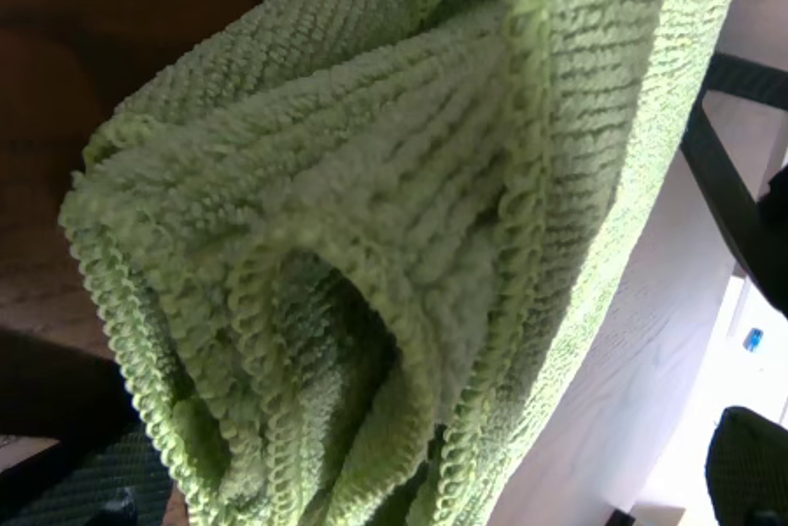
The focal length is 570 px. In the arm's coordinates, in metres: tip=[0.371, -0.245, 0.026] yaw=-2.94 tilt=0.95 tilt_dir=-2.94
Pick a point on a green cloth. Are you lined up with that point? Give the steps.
Green cloth: pixel (354, 213)
Spot straight below the gripper: (282, 351)
Error right in the picture ≈ -0.023 m, after correcting for the viewing angle (in raw pixels, the point is right of the landing spot)
Error up in the picture ≈ 0.051 m
Picture right, in the arm's axes = (cos(yaw), sin(yaw)) = (cos(-2.94), sin(-2.94)) = (-0.980, -0.200)
Picture up, in the arm's axes = (-sin(yaw), cos(yaw)) = (0.200, -0.980)
Move = error right * picture right + error up * picture up = -0.023 * (-0.980, -0.200) + 0.051 * (0.200, -0.980) = (0.033, -0.045) m
New position = tip + move = (0.371, -0.245) + (0.033, -0.045) = (0.404, -0.290) m
Length of the move = sqrt(0.033^2 + (-0.045)^2) = 0.056 m
Lined up (within 0.02 m)? 0.056 >= 0.02, so no
